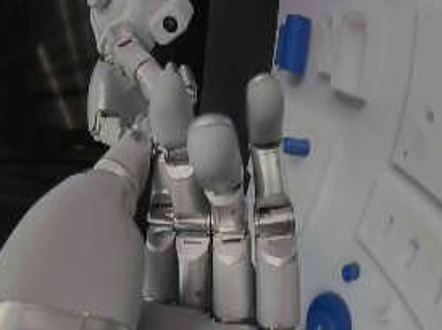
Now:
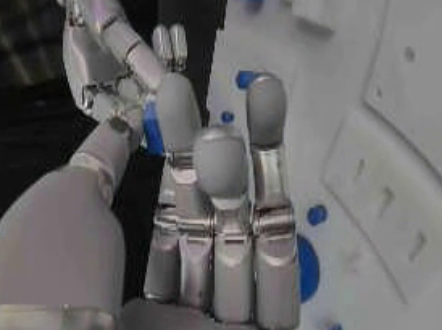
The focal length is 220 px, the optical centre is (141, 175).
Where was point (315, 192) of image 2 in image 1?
[349, 250]
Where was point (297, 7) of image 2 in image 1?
[334, 80]
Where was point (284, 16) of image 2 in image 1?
[323, 89]
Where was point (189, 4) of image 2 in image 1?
[234, 74]
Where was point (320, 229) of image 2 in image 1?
[353, 285]
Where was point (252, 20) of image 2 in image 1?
[294, 92]
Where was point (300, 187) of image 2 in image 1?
[336, 246]
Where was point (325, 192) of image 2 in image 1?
[358, 249]
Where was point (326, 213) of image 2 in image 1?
[359, 269]
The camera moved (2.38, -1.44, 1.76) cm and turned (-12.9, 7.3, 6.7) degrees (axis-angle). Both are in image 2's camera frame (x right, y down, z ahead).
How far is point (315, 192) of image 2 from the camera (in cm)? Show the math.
Match in image 1: (349, 250)
Lens distortion: too large to triangulate
Depth by eye ~ 17.0 cm
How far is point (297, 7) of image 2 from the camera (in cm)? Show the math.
Match in image 1: (334, 80)
Lens distortion: too large to triangulate
Depth by eye ~ 13.7 cm
